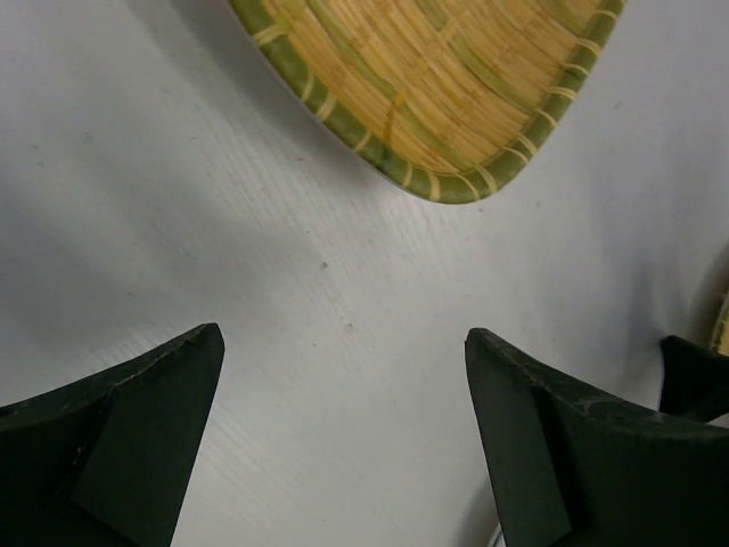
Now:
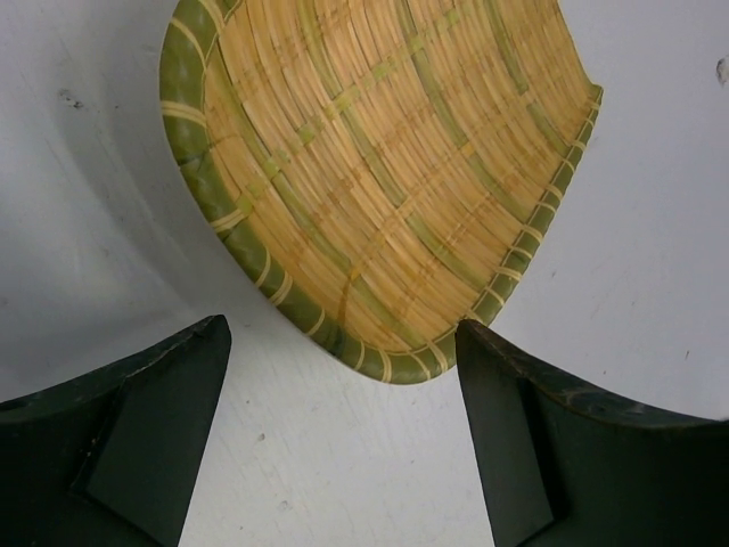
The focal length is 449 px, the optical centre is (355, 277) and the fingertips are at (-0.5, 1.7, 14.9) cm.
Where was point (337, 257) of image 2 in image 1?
[380, 83]
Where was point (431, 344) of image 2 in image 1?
[479, 167]
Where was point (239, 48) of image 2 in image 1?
out of view
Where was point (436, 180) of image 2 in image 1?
out of view
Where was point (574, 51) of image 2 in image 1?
out of view
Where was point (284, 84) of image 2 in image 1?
out of view
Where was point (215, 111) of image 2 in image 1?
out of view
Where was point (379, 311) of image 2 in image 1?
[425, 137]
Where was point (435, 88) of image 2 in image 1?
out of view
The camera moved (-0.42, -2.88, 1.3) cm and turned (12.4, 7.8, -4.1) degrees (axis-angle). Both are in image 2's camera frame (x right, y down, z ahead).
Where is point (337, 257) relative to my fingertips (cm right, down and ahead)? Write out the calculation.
Same point in image 1: (380, 83)
Lens distortion: small
Corrected for the turn = (380, 83) rotated by (-12.4, -7.8, 4.1) degrees = (329, 190)
Shift in y = 190 − 257 = -67 px
Pixels from centre = 190 − 277 = -87 px
Depth = (focal length × move down − pixels from centre × move ahead) ÷ shift = (449 × (-2.88) − (-87) × 1.3) ÷ (-67) = (-1293.12 − (-113.1)) ÷ (-67) = -1180.02 ÷ (-67) = 17.6 cm
Right of the camera = (x − centre x) × depth ÷ focal length = (337 − 355) × 17.6 ÷ 449 = -0.7 cm
Down from the camera = (y − centre y) × depth ÷ focal length = (257 − 277) × 17.6 ÷ 449 = -0.8 cm
Offset = (right, down, depth) − fingertips = (-0.7, -0.8, 17.6) − (-0.5, 1.7, 14.9) = (-0.2, -2.5, 2.7) cm
Between the fingers? no
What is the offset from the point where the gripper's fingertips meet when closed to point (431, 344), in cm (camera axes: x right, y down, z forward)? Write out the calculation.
Same point in image 1: (479, 167)
Lens distortion: small
Corrected for the turn = (479, 167) rotated by (-12.4, -7.8, 4.1) degrees = (416, 274)
Shift in y = 274 − 344 = -70 px
Pixels from centre = 274 − 277 = -3 px
Depth = (focal length × move down − pixels from centre × move ahead) ÷ shift = (449 × (-2.88) − (-3) × 1.3) ÷ (-70) = (-1293.12 − (-3.9)) ÷ (-70) = -1289.22 ÷ (-70) = 18.4 cm
Right of the camera = (x − centre x) × depth ÷ focal length = (431 − 355) × 18.4 ÷ 449 = 3.1 cm
Down from the camera = (y − centre y) × depth ÷ focal length = (344 − 277) × 18.4 ÷ 449 = 2.7 cm
Offset = (right, down, depth) − fingertips = (3.1, 2.7, 18.4) − (-0.5, 1.7, 14.9) = (3.6, 1.0, 3.5) cm
Between the fingers? no
